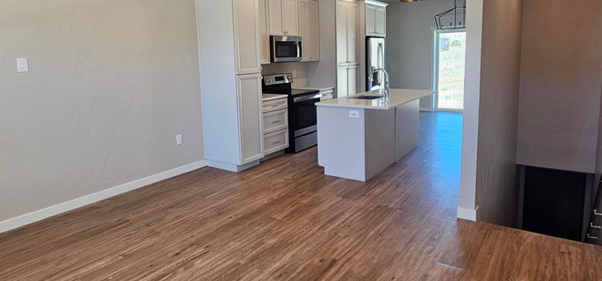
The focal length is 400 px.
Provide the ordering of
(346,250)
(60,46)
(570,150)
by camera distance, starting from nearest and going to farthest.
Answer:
(346,250) → (60,46) → (570,150)

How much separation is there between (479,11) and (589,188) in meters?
3.44

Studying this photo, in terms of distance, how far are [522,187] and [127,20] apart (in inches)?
208

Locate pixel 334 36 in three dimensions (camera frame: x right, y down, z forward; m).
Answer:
(0.52, -1.63, 6.10)

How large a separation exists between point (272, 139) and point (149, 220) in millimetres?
2132

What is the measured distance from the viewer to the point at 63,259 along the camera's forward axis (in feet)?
9.27

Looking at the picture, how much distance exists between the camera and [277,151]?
17.8ft

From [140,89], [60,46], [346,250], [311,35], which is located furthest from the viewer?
[311,35]

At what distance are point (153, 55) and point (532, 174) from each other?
4949mm

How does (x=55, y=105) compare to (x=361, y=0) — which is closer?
(x=55, y=105)

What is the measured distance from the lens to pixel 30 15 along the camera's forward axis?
10.6ft

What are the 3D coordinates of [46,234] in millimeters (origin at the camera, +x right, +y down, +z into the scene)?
(-2020, 736, 3246)

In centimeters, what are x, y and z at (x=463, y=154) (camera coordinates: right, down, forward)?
(128, 11, 314)

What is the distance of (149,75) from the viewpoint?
13.8 feet

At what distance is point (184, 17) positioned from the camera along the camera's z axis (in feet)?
14.6

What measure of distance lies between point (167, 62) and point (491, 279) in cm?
366

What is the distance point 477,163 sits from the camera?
123 inches

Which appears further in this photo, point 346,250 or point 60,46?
point 60,46

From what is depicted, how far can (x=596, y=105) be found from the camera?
4.71 metres

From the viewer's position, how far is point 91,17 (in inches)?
143

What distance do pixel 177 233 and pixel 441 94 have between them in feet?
23.2

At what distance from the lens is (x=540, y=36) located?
16.0 ft

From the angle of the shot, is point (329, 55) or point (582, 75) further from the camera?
point (329, 55)
